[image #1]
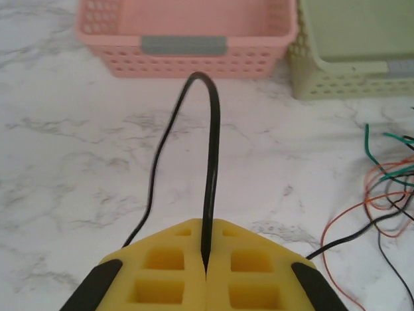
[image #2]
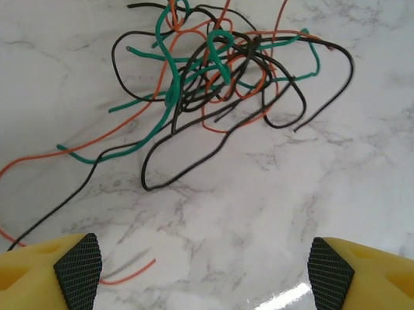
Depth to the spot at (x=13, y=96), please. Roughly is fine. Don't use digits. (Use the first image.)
three hundred thirteen millimetres
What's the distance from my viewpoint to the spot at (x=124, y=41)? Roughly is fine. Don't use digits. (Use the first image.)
two hundred thirty-six millimetres
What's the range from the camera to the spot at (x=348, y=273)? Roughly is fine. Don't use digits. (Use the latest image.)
seventy-one millimetres
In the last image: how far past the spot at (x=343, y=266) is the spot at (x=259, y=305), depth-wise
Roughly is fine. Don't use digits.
one hundred fifty-one millimetres
